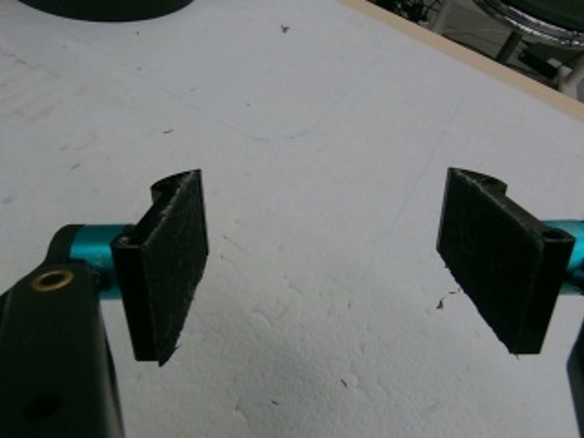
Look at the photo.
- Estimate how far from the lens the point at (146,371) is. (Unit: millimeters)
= 146
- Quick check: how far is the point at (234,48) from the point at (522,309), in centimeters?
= 26.0
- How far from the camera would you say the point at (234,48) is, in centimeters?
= 28.2
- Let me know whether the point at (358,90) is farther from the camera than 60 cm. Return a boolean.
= false
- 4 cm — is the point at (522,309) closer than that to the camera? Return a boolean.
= false
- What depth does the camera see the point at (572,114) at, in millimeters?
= 331
